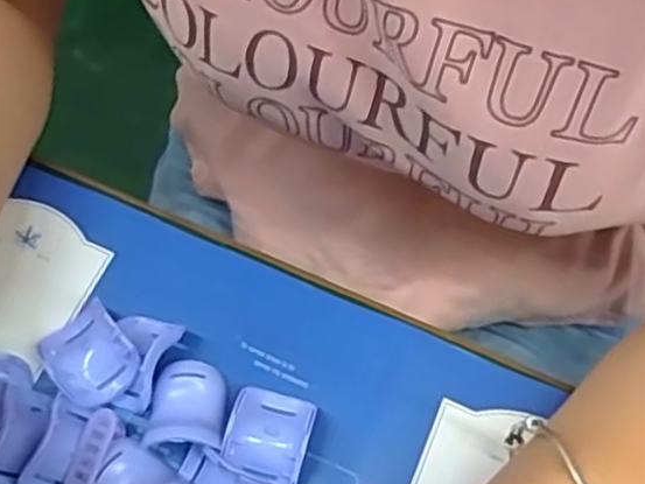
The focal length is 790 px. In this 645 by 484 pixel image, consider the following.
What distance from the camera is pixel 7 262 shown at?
13.35 inches

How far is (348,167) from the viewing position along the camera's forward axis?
1.355ft

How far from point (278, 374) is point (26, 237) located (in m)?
0.13

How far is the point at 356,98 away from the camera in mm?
273

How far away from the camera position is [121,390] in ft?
1.03

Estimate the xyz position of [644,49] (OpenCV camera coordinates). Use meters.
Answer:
(0.086, -0.052, 0.209)

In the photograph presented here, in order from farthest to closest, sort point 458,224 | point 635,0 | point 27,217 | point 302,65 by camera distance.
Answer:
1. point 458,224
2. point 27,217
3. point 302,65
4. point 635,0

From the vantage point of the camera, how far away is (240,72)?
282 mm

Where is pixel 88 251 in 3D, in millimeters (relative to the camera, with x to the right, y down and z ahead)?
(-101, 4, 342)

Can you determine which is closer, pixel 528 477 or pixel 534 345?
pixel 528 477

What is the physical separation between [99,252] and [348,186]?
13.6cm

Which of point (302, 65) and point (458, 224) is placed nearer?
point (302, 65)

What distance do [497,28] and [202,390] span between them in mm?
176

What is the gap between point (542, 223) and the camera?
27.2cm

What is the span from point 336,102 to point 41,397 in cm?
16.6

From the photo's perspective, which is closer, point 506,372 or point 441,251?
point 506,372

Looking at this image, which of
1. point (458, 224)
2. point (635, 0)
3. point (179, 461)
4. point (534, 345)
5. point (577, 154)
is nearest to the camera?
point (635, 0)

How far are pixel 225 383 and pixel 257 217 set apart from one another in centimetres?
14.9

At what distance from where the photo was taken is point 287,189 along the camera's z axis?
0.43 metres

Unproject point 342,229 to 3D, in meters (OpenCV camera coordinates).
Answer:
(0.011, -0.007, 0.422)

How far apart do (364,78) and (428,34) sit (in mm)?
38

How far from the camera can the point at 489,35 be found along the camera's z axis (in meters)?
0.23

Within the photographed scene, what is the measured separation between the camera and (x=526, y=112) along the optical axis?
237 millimetres
